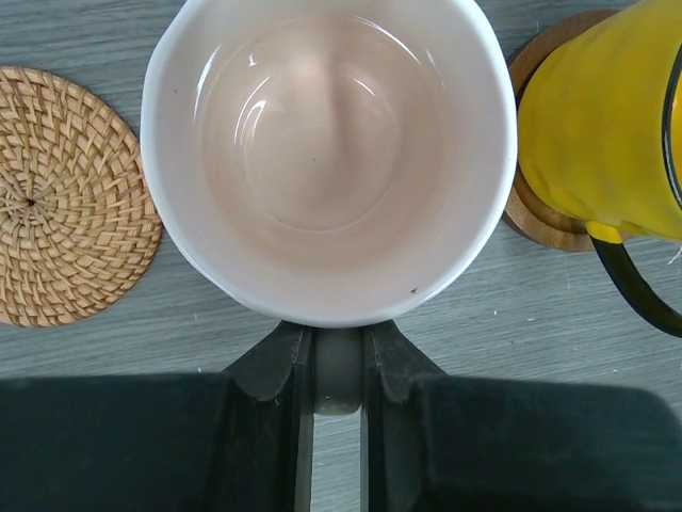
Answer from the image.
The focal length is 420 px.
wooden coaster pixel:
column 536, row 208
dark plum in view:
N
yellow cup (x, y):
column 602, row 117
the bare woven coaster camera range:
0.173 m
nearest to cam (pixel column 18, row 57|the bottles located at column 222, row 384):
not in this picture
